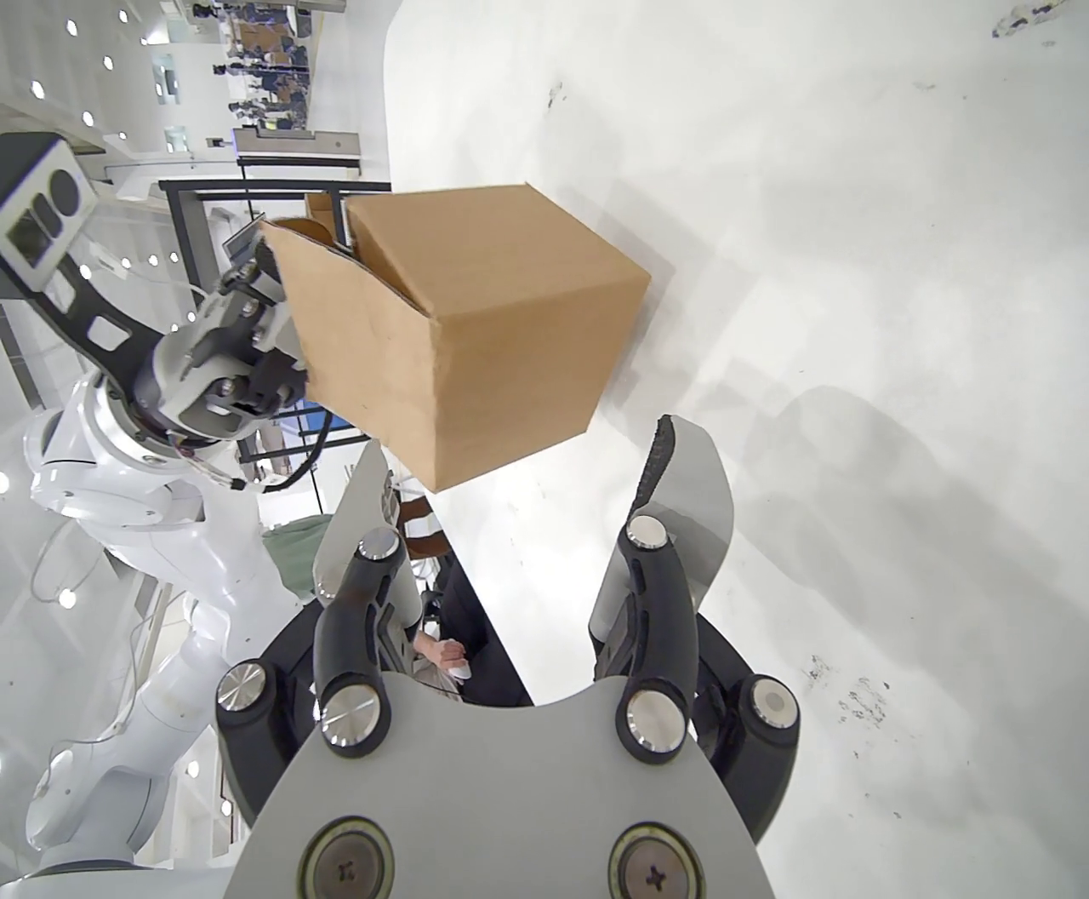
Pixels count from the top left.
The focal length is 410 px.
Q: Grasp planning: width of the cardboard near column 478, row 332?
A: around 5.2 inches
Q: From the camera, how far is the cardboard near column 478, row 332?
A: around 4.5 inches
